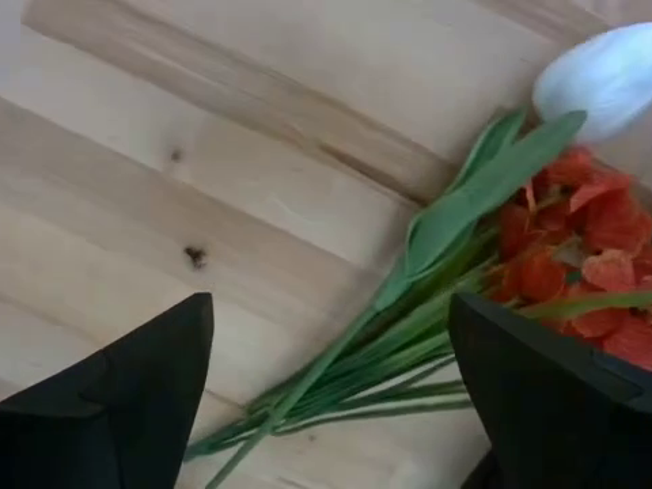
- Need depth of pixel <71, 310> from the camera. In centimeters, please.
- Roughly 20 cm.
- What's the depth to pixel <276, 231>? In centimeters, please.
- Estimated at 19 cm.
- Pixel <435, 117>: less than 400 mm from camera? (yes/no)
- Yes
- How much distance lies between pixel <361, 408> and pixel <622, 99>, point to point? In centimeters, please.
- About 17 cm, straight-line.
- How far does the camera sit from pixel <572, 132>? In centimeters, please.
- Approximately 16 cm.
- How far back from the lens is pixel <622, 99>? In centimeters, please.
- Around 16 cm.
